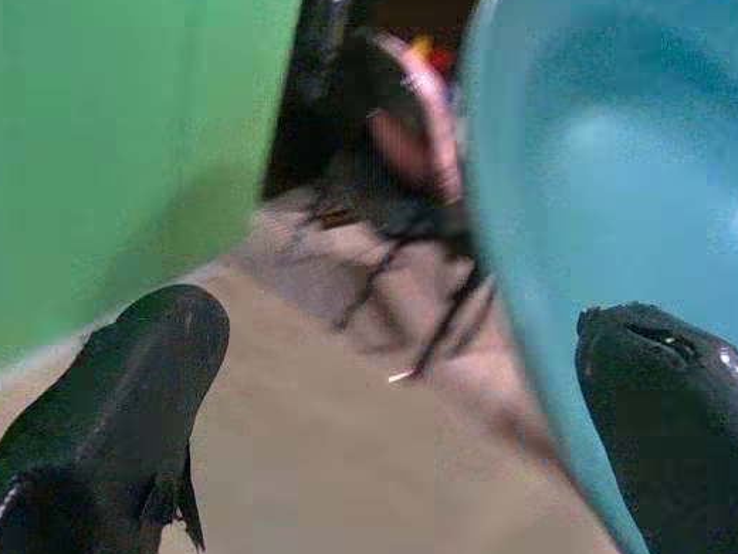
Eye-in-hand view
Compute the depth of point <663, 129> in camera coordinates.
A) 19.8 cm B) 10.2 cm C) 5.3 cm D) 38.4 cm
A
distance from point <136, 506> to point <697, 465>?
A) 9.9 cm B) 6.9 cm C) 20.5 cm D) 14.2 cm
B
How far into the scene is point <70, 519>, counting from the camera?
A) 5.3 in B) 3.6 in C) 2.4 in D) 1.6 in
C
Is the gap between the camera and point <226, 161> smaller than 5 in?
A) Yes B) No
B
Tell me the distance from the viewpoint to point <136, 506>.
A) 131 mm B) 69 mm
B
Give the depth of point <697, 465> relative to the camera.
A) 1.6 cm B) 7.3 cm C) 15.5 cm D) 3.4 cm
B
